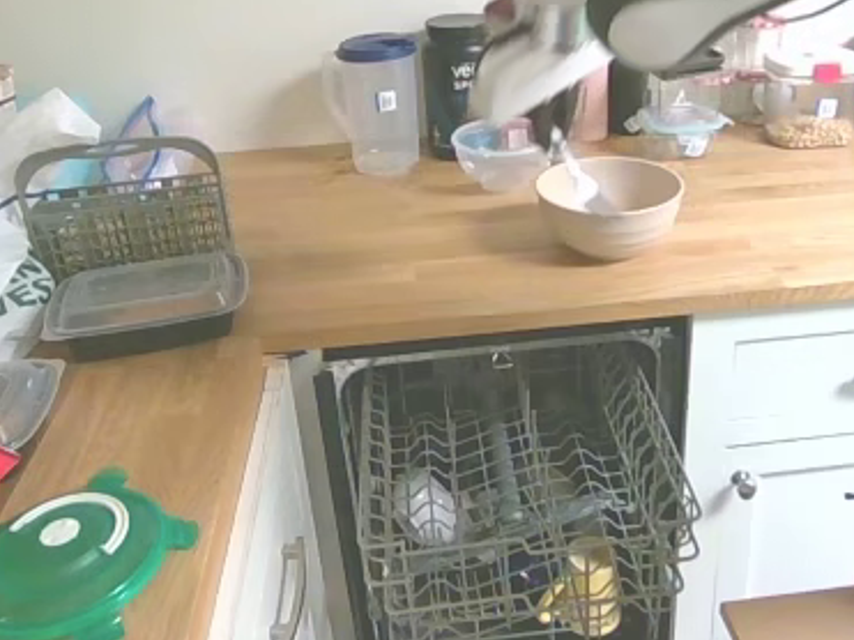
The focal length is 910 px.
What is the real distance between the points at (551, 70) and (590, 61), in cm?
5.4
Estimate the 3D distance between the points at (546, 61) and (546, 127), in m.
0.11
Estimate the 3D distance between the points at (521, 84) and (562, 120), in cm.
11.6
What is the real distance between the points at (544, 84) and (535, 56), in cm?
4.3
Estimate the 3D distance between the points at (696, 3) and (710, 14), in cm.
1.4
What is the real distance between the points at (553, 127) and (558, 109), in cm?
2.5
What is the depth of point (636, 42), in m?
0.69
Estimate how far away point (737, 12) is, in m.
0.67
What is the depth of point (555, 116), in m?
0.94
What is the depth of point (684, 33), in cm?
67.8
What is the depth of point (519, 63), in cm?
82.8
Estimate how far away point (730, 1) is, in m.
0.66
